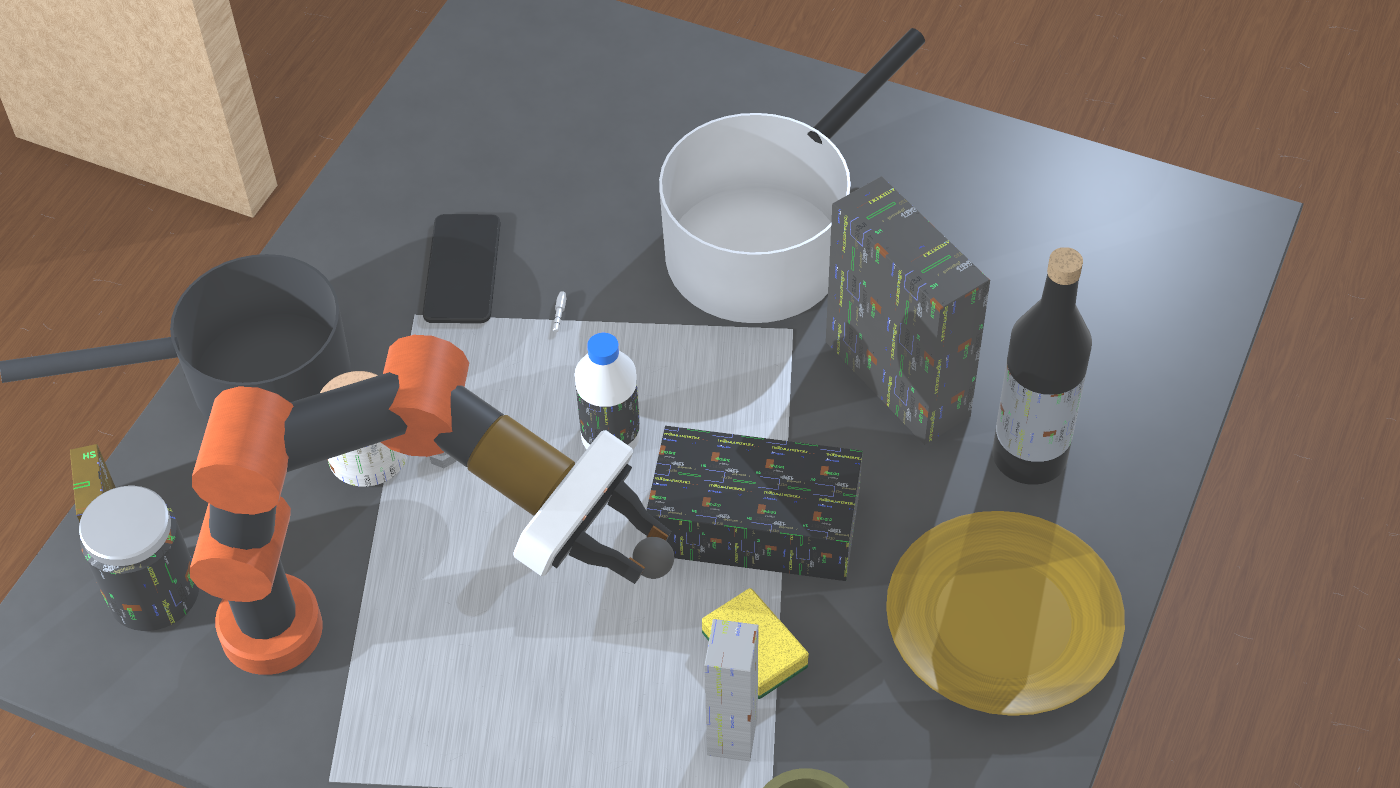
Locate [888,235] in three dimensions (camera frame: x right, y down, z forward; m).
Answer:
(0.181, -0.152, 2.022)

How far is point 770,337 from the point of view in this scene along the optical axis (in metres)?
2.227

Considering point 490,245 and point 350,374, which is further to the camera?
point 490,245

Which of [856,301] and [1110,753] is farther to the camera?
[1110,753]

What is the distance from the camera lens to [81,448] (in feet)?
6.749

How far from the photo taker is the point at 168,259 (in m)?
3.122

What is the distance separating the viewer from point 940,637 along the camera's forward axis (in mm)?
2002

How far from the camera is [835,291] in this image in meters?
2.141

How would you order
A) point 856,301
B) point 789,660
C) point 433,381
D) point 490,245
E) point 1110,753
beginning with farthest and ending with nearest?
point 1110,753 → point 490,245 → point 856,301 → point 789,660 → point 433,381

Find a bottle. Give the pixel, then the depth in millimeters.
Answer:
[607,392], 2052 millimeters

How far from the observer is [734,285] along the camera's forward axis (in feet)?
7.191

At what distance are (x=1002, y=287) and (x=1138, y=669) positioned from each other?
2.187 feet

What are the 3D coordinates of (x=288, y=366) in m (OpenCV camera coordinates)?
(-0.431, -0.029, 2.211)

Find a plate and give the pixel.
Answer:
(1005, 613)

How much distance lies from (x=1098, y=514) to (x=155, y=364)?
149.4 centimetres

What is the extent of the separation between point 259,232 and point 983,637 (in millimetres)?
1550

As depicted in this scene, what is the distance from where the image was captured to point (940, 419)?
212.3cm

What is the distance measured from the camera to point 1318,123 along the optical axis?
10.652 feet

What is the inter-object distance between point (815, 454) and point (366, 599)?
45.7 cm
